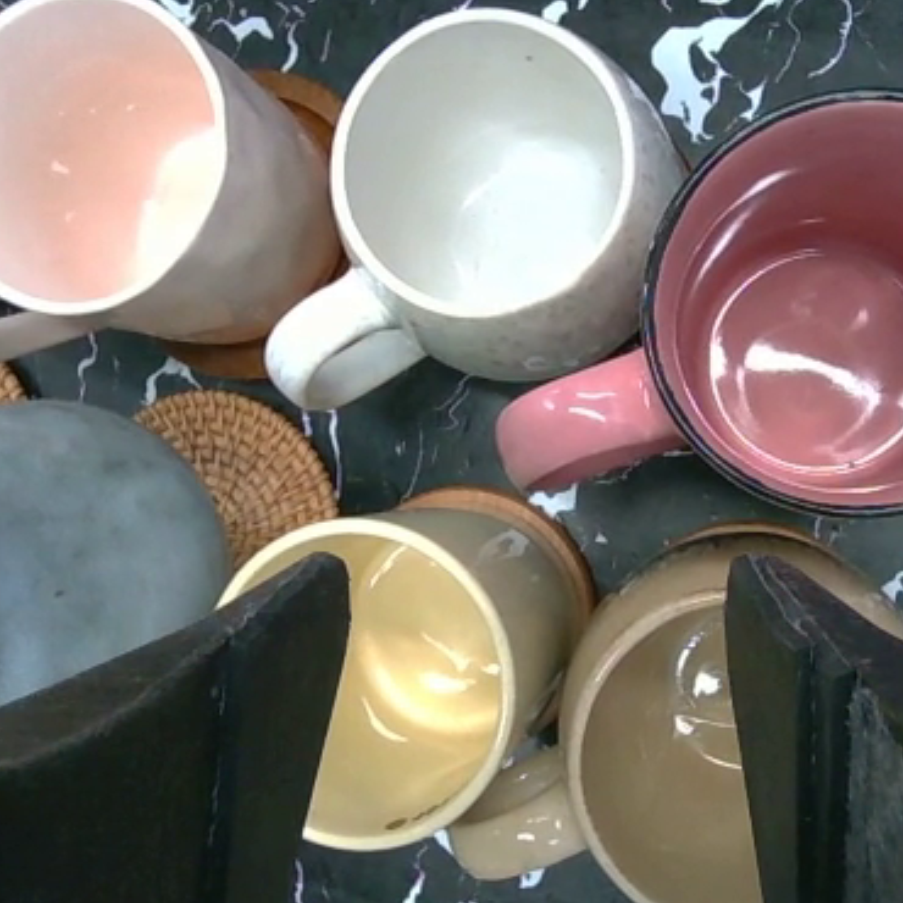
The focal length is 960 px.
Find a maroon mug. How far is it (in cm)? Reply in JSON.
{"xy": [865, 301], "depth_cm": 30.0}
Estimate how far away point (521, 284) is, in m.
0.319
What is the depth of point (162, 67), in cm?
27.2
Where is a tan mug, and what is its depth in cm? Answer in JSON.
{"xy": [469, 586], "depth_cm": 22.7}
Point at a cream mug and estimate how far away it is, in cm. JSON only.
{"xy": [123, 184], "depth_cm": 30.3}
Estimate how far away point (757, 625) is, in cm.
12.4
